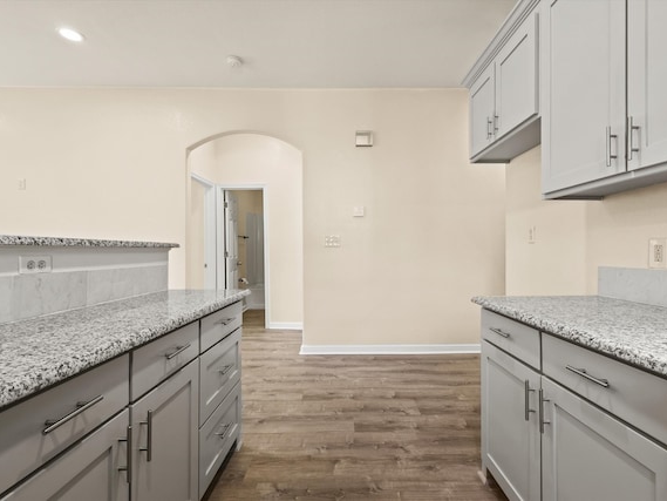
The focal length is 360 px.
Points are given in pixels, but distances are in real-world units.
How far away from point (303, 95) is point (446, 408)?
10.5 feet

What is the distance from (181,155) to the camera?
149 inches

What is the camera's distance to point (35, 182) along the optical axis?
3811mm

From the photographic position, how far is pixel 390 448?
6.51 feet

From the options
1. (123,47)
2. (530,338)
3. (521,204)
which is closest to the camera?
(530,338)

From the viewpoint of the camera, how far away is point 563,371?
1.08m

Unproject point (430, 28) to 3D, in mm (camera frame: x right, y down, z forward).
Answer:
(760, -1724, 2755)

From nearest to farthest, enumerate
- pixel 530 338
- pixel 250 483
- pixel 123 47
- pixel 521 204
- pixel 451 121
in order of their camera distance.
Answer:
pixel 530 338 → pixel 250 483 → pixel 521 204 → pixel 123 47 → pixel 451 121

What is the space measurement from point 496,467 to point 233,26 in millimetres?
3292

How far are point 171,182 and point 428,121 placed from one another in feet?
9.05

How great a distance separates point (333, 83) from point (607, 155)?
287cm

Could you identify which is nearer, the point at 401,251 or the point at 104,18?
the point at 104,18

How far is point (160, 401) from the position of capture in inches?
45.2

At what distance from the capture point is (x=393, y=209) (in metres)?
3.71

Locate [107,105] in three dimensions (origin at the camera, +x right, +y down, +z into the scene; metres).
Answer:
(-2.34, -1.51, 3.78)

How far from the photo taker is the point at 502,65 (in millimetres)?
1949

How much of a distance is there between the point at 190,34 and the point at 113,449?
3013 mm

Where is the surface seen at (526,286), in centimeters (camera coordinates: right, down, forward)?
(133, 25, 242)

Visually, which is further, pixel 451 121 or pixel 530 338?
pixel 451 121

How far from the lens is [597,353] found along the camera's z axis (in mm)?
942

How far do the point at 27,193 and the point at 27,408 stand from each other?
419cm

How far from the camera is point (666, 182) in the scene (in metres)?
1.41

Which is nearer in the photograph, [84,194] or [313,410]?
[313,410]
